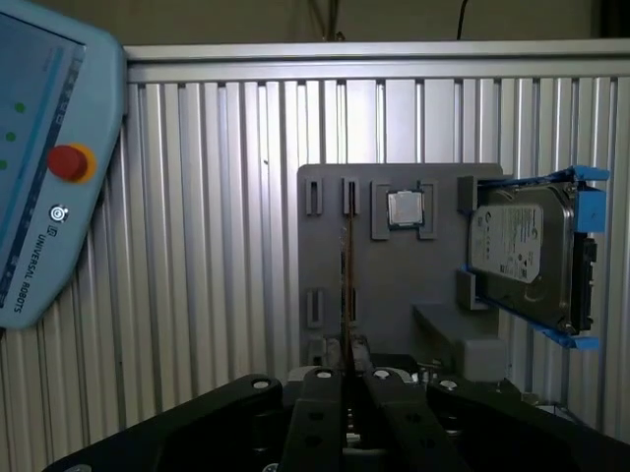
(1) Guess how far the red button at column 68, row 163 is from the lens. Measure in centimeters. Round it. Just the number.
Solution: 33
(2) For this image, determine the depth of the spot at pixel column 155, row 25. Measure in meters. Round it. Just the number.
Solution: 1.10
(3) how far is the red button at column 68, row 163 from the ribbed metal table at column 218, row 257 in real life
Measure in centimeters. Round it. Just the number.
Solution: 16
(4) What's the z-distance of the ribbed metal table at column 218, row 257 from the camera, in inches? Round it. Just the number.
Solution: 16
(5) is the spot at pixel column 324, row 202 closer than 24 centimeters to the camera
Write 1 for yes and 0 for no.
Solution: 0
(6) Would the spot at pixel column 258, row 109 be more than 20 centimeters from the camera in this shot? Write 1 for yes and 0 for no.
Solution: 1
